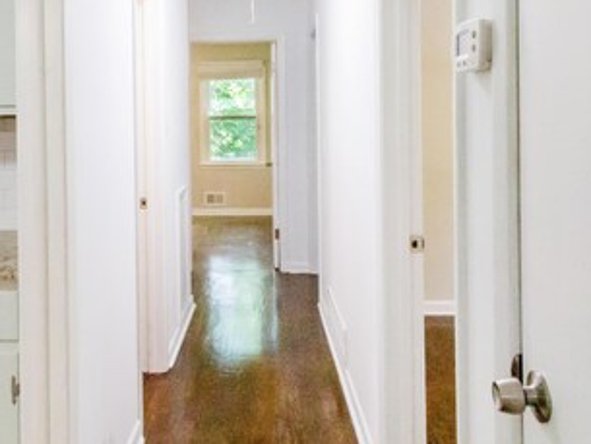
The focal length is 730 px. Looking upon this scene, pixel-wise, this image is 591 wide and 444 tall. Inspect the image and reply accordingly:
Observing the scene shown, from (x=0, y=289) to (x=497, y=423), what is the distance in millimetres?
1344

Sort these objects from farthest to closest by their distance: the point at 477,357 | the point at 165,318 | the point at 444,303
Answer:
the point at 444,303 > the point at 165,318 > the point at 477,357

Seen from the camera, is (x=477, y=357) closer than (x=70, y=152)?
Yes

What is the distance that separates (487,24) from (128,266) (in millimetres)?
1917

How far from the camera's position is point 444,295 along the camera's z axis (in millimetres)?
5237

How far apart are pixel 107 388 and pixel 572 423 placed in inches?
70.2

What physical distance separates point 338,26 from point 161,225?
142 cm

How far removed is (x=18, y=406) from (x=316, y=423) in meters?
1.61

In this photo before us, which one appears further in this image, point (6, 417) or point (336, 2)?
point (336, 2)

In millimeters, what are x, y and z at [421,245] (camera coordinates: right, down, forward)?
(401, 74, 2415)

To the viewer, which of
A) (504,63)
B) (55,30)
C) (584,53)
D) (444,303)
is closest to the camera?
(584,53)

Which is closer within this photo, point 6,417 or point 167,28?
point 6,417

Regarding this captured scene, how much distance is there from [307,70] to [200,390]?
11.6 feet

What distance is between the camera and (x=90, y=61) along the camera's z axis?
218cm

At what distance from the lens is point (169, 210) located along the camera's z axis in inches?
162

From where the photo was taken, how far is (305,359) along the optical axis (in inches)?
166

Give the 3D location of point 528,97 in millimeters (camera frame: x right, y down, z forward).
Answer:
(338, -183, 1108)

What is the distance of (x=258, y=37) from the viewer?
6230 millimetres

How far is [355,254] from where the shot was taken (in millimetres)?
3267

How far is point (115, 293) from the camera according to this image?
8.47 feet

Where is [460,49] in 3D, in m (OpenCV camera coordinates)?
(0.31, -0.33, 1.43)

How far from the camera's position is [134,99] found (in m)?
3.00

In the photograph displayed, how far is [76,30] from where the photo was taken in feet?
6.55
